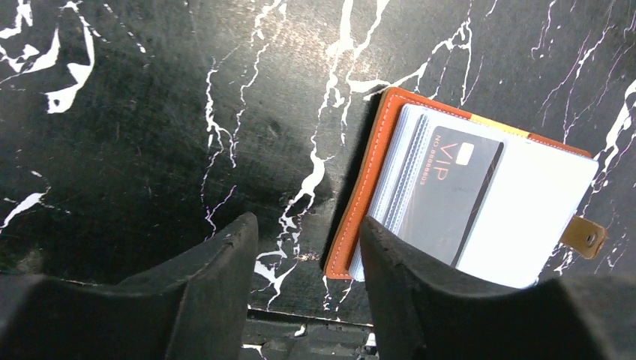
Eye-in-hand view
Q1. In the picture, is the pale card at (536, 217) further left or further right than the card holder at (365, 187)?
A1. right

Q2. Is the straight-line separation between the black card at (446, 198) and the gripper's fingertips more than 5 cm? (yes/no)
A2. yes

